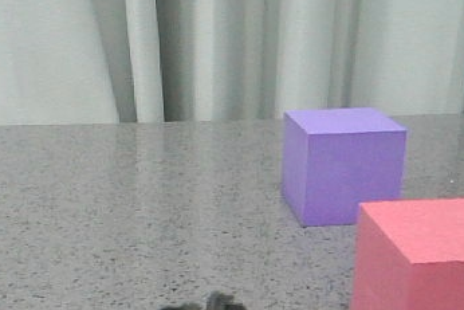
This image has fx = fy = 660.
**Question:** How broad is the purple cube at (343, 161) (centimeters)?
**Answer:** 8.1 cm

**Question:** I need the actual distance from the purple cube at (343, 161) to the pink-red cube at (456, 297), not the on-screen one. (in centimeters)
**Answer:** 16.6 cm

